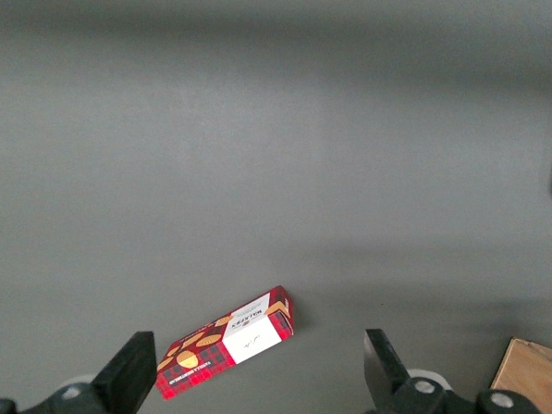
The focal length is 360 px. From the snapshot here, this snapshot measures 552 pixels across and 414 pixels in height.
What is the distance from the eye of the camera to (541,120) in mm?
529

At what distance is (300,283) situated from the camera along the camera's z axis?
568 mm

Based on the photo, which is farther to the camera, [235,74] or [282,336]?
[235,74]

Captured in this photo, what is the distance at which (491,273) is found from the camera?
1.830 feet

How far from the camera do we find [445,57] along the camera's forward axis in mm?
517

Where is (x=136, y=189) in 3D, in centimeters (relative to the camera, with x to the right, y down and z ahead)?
(-21.4, -2.7, 55.6)

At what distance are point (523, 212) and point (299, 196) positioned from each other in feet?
1.150

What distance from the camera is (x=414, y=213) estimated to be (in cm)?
54.9

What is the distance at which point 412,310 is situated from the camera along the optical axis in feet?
1.868

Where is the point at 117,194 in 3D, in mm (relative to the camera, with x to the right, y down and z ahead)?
(-244, -20, 558)

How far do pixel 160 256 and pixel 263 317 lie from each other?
203 mm

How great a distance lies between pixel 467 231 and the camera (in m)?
0.551

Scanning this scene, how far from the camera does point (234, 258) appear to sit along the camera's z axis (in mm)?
567

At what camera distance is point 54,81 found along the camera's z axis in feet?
1.767

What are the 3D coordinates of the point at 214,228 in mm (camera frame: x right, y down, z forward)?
(-95, 33, 561)

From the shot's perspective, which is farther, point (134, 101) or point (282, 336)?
point (134, 101)

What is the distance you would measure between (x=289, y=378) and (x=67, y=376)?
39.6 centimetres

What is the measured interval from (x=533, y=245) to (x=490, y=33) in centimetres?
32.7

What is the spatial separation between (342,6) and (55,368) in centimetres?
73.0

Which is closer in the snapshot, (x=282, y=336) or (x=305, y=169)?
(x=282, y=336)

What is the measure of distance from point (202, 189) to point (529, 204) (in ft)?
1.662
